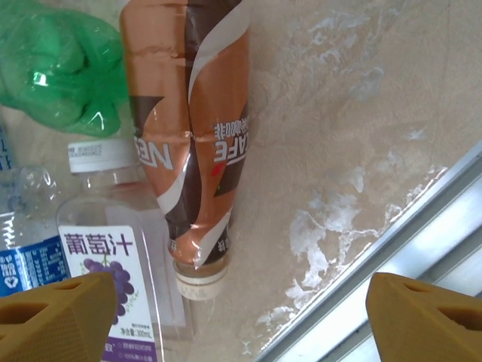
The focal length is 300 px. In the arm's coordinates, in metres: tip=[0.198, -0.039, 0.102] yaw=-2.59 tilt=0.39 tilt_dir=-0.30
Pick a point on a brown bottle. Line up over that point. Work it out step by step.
Brown bottle: at (192, 151)
Where the gripper would land: (282, 208)
Offset right in the image ≈ -0.032 m
Offset up in the image ≈ 0.039 m
Image right, in the arm's axes = (cos(yaw), sin(yaw)) = (cos(-2.59), sin(-2.59)) = (-0.852, -0.524)
Image up, in the arm's axes = (-sin(yaw), cos(yaw)) = (0.524, -0.852)
Move = offset right × image right + offset up × image up = -0.032 × (-0.852, -0.524) + 0.039 × (0.524, -0.852) = (0.048, -0.016) m
New position = tip + move = (0.198, -0.039) + (0.048, -0.016) = (0.246, -0.055) m
Length of the move = √(0.048² + (-0.016)²) = 0.051 m
Lined up before moving (within 0.02 m)? 0.051 ≥ 0.02, so no
